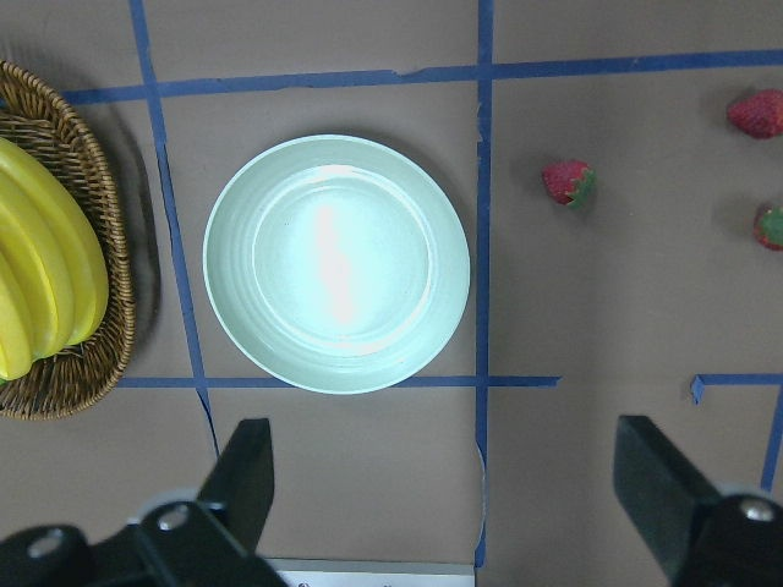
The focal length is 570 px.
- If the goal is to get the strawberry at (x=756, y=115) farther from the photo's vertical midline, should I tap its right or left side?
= left
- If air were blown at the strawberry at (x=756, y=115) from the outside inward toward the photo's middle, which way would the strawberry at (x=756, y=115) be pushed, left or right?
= left
